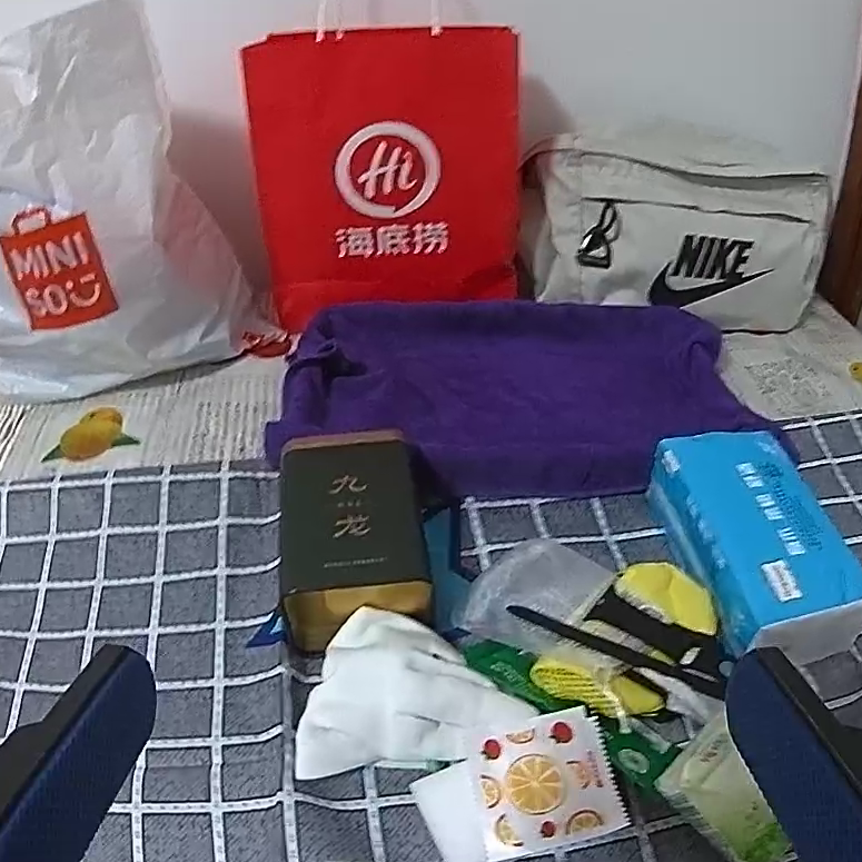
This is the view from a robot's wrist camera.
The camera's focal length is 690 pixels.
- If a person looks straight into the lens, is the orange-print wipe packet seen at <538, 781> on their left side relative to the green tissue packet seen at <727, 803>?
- no
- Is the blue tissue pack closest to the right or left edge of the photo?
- right
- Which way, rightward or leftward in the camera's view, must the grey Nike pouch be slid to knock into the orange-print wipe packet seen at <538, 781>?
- leftward
